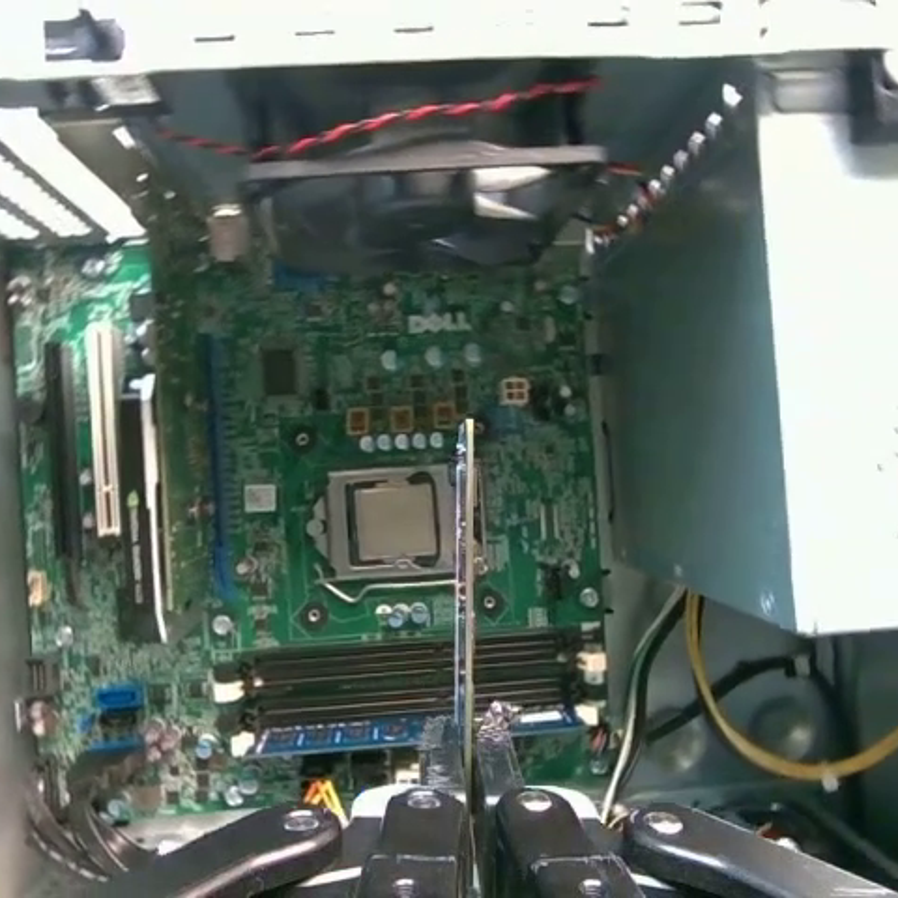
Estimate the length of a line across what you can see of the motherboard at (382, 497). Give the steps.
Actual span ≈ 24.5 cm
Endpoints: (24, 512), (596, 489)
Span in pixels = √((596 − 24)² + (512 − 489)²) = 572 px
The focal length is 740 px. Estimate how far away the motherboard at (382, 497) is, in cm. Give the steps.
Depth = focal length × actual span / span in pixels = 740 × 24.5 / 572 = 31.7 cm
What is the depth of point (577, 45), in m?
0.167
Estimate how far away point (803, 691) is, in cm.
33.6
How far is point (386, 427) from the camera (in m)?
0.319
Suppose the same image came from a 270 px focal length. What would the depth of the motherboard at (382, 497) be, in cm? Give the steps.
Depth = focal length × actual span / span in pixels = 270 × 24.5 / 572 = 11.6 cm
